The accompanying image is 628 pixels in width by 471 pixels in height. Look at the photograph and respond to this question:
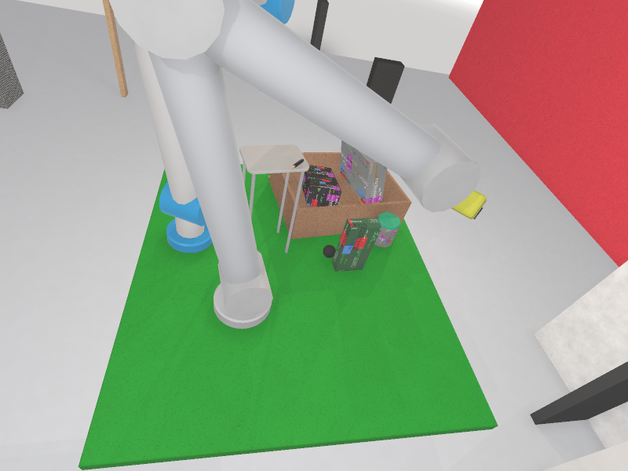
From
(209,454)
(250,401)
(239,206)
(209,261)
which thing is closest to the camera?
(239,206)

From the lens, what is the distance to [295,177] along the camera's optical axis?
1.28 m

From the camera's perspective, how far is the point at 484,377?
1.83 metres

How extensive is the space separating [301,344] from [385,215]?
1.624ft

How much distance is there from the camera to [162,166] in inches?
99.95

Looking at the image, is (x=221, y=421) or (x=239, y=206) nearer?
(x=239, y=206)

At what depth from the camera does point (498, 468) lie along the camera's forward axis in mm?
1526

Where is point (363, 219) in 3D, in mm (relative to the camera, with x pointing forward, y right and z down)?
(930, 135, -43)

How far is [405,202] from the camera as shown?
3.718 ft

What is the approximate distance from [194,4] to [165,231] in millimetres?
751

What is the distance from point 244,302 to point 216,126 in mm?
421

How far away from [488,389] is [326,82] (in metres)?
1.89

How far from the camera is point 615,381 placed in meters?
1.36

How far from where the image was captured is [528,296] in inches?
91.87

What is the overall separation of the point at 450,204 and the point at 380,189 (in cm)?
51.9

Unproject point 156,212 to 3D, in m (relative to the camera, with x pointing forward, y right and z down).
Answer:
(1.047, -0.479, -0.070)

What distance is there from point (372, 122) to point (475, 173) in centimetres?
20.8

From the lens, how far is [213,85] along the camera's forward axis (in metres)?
0.44

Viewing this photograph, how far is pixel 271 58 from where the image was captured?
414mm

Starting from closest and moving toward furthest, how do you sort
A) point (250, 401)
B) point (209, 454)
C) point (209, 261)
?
point (209, 454), point (250, 401), point (209, 261)

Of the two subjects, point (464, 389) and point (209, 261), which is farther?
point (209, 261)

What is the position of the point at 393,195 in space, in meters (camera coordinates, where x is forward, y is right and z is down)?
(1.214, 0.281, -0.140)
